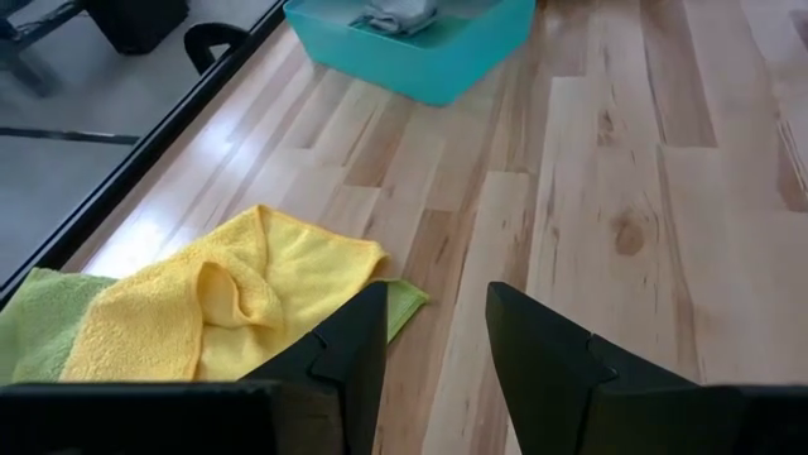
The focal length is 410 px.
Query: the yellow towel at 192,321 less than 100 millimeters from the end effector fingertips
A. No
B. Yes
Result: A. No
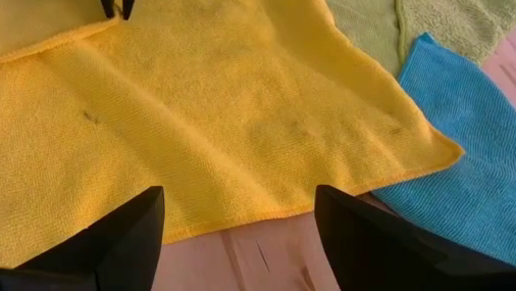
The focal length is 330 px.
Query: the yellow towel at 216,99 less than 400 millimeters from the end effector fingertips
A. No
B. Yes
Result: B. Yes
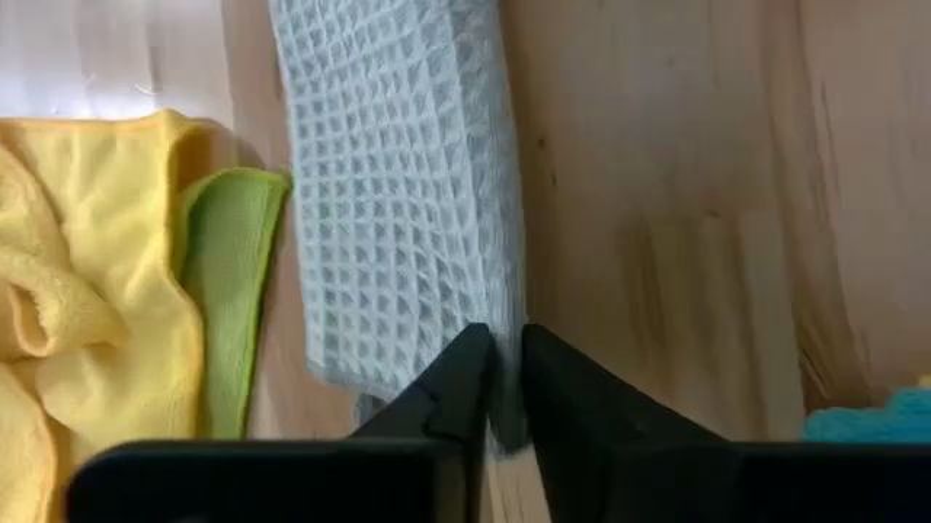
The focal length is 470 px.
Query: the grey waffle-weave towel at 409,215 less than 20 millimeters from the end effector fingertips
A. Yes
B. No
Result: B. No
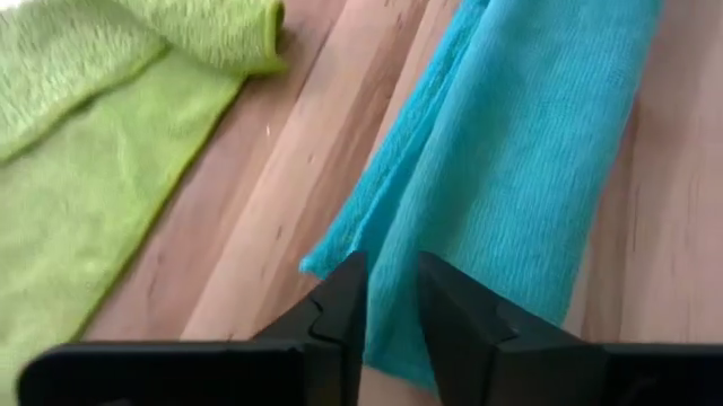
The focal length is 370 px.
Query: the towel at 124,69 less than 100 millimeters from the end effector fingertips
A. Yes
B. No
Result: B. No
